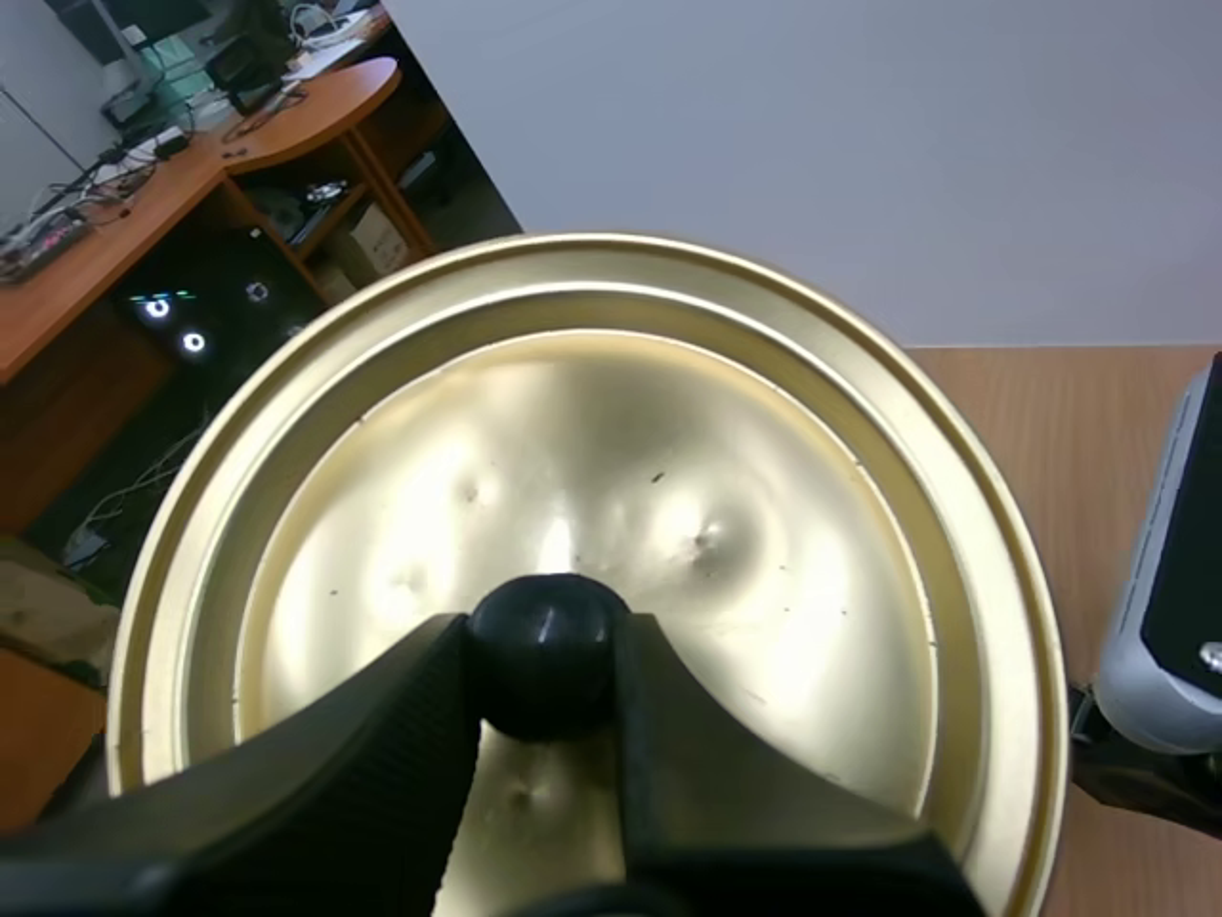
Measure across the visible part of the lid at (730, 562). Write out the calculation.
Physical size ≈ 16.1 cm
Endpoints: (175, 485), (1048, 607)
Size in pixels = √((1048 − 175)² + (607 − 485)²) = 881 px
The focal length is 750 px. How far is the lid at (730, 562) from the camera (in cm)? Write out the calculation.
Distance from the camera = focal length × physical size ÷ size in pixels = 750 × 16.1 ÷ 881 = 13.7 cm
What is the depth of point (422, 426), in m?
0.156
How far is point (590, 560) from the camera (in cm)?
14.7
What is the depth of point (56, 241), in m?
1.855
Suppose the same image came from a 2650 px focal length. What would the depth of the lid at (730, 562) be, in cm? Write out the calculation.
Distance from the camera = focal length × physical size ÷ size in pixels = 2650 × 16.1 ÷ 881 = 48.4 cm
